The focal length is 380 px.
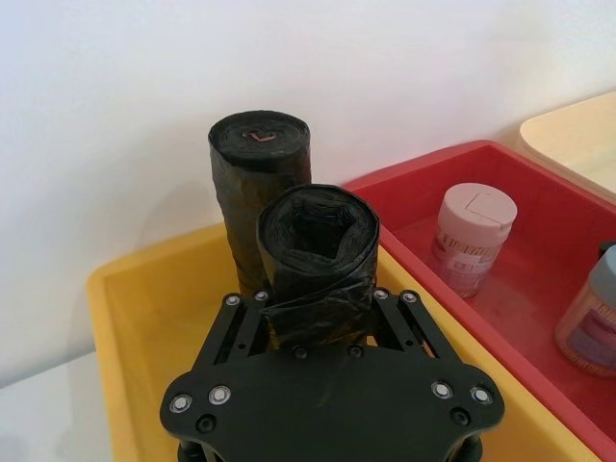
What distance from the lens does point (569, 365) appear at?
0.261 metres

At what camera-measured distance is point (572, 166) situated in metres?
0.446

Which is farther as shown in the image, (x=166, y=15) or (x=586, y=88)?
(x=586, y=88)

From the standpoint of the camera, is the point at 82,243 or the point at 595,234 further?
the point at 595,234

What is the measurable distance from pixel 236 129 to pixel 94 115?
85 mm

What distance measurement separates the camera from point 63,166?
0.668 feet

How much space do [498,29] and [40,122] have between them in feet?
1.099

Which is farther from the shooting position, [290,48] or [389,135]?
[389,135]

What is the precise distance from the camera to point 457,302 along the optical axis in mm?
216

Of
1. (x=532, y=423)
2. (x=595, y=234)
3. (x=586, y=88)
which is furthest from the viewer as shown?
(x=586, y=88)

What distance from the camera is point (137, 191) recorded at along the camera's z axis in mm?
232

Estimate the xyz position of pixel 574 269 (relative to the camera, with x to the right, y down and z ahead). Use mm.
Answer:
(220, 37, 313)

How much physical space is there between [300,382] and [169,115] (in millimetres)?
176

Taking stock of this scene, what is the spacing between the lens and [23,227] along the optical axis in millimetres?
212

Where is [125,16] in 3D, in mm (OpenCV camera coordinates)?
(-92, -104, 187)

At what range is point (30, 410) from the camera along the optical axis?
0.246 meters

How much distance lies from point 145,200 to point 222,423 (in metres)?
0.176

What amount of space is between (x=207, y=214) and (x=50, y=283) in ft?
0.355

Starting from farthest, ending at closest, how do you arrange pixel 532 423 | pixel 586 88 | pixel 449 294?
pixel 586 88, pixel 449 294, pixel 532 423

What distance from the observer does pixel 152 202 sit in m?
0.241

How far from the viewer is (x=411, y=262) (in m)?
0.240

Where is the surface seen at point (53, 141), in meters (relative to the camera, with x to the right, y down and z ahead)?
(-0.133, -0.043, 0.195)

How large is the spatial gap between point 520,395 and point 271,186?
0.496 ft
